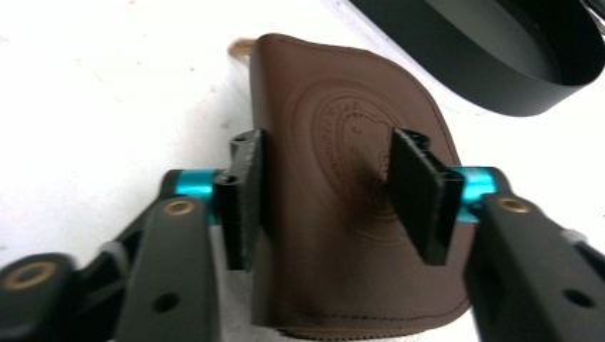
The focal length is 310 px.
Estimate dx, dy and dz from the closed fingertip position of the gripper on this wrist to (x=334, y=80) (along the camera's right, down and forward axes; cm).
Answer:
(0.4, -4.2, 0.9)

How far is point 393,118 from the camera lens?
12.1 cm

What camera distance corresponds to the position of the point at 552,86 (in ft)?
0.56

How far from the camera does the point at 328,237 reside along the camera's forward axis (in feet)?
0.30

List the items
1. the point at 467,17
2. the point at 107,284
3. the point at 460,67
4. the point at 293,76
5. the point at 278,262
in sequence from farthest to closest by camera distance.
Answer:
the point at 467,17, the point at 460,67, the point at 293,76, the point at 278,262, the point at 107,284

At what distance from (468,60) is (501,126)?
4.7cm

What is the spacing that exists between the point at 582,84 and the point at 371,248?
7.11 inches

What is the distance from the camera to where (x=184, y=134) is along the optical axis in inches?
4.87

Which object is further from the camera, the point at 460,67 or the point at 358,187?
the point at 460,67

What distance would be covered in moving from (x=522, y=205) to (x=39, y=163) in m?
0.14

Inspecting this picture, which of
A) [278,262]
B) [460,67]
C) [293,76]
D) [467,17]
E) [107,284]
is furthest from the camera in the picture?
[467,17]

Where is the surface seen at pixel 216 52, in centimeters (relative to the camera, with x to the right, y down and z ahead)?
(-4.1, -5.6, 14.7)

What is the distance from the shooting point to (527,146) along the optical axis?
0.18 metres

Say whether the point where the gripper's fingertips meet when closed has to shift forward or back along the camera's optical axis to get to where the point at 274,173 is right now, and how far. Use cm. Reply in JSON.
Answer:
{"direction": "back", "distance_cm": 2.1}

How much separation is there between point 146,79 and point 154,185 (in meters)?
0.05

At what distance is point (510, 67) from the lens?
0.536 ft

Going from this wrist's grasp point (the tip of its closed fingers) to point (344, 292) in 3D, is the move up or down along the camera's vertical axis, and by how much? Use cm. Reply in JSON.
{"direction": "down", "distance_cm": 2.8}

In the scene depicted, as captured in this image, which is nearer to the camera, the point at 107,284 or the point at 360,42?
the point at 107,284

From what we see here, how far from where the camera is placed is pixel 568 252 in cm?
5.3

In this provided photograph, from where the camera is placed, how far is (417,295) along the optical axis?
0.303ft

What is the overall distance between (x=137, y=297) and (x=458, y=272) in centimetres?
8.6

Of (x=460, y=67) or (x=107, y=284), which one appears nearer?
(x=107, y=284)

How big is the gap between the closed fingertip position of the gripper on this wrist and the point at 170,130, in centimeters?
6.6

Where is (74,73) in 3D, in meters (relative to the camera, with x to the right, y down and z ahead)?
(-0.090, -0.039, 0.122)

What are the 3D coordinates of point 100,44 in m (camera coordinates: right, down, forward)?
(-0.086, -0.054, 0.131)

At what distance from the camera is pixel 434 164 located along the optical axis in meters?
0.08

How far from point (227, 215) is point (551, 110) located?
239 mm
